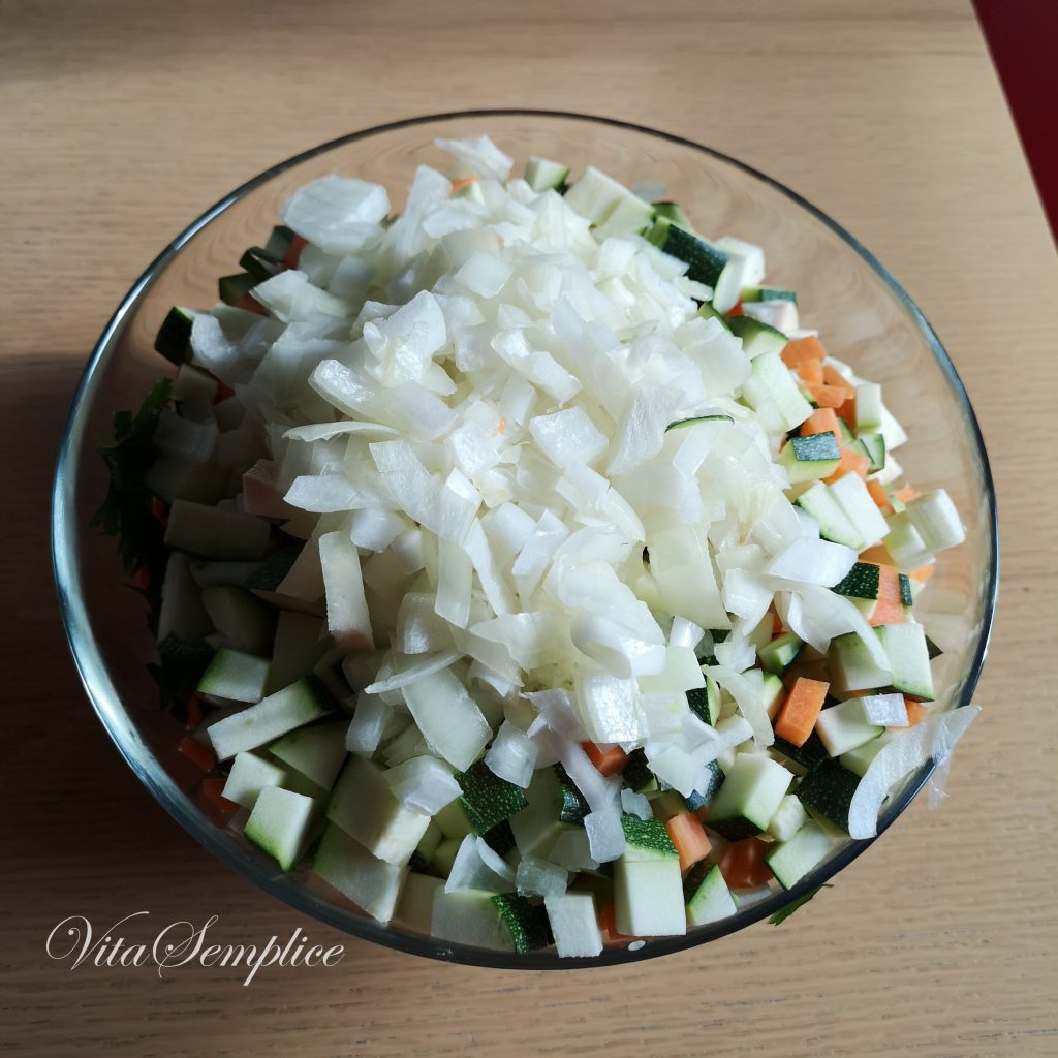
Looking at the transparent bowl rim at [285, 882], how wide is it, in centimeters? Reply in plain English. The width across the transparent bowl rim at [285, 882] works out to 22.0 cm.
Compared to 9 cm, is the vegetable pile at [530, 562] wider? yes
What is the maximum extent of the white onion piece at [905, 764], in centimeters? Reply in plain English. Lengthwise, the white onion piece at [905, 764] comes in at around 4.0 cm.
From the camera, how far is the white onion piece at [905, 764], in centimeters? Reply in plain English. Measured from the camera, the white onion piece at [905, 764] is 35.5 cm away.
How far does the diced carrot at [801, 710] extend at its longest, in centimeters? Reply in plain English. Measured end to end, the diced carrot at [801, 710] is approximately 1.6 cm.
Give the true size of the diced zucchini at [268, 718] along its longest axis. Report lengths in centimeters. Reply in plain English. The span of the diced zucchini at [268, 718] along its longest direction is 2.7 cm.
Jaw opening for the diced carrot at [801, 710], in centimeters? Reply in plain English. The diced carrot at [801, 710] is roughly 0.9 cm across.
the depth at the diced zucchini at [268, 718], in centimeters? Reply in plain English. The distance between the lens and the diced zucchini at [268, 718] is 34.0 cm.
